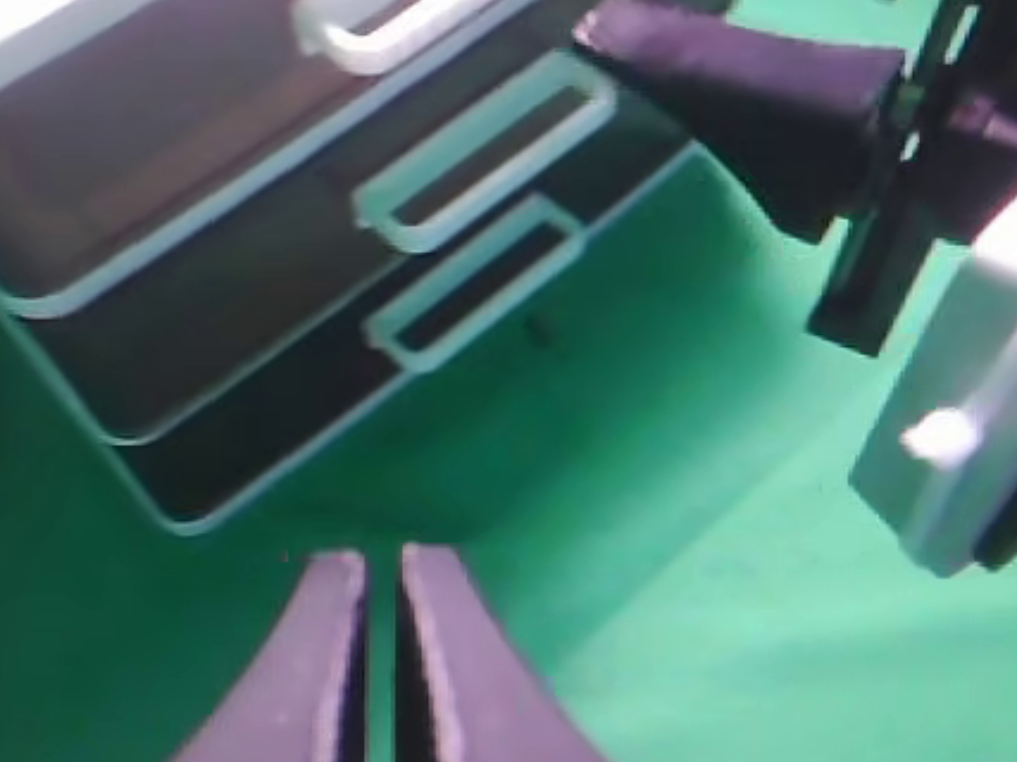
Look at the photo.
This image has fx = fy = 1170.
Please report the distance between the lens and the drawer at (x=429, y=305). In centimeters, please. I'd estimate 51.4 centimeters.
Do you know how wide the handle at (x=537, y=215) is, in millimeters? Best guess: 36 millimeters.
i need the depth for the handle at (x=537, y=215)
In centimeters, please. Close to 52.7 centimeters.
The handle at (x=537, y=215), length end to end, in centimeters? My estimate is 10.5 centimeters.
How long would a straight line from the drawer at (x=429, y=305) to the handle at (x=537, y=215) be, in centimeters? 6.5 centimeters or so.
